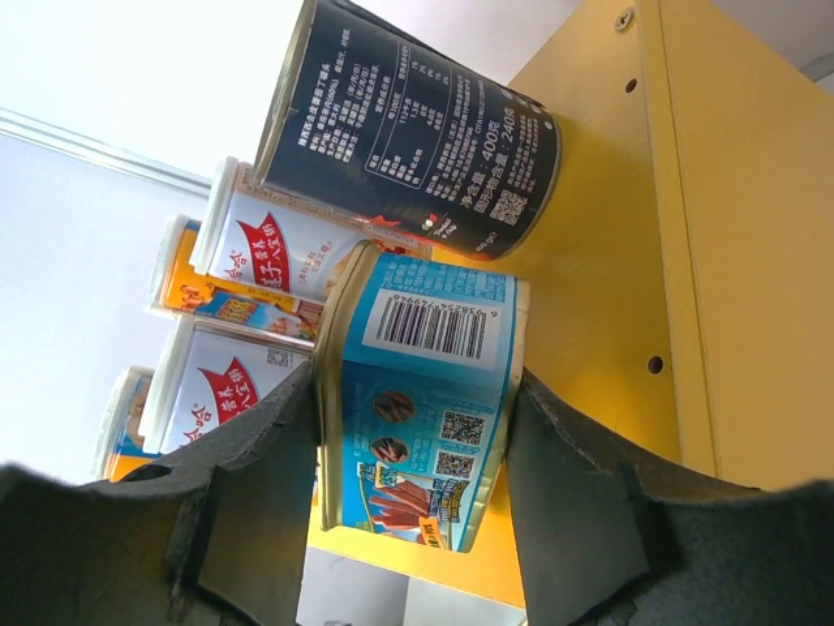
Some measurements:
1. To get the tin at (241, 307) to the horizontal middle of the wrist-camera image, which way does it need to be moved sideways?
Right.
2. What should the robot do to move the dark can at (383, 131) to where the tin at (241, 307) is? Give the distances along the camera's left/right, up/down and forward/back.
Left by 0.111 m / down by 0.058 m / forward by 0.177 m.
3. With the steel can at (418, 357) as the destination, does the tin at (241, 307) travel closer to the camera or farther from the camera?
Closer.
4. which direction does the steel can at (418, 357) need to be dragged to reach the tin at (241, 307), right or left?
Left.
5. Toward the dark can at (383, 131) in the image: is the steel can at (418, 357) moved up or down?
Up.
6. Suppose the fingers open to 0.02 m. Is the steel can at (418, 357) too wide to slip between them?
Yep.
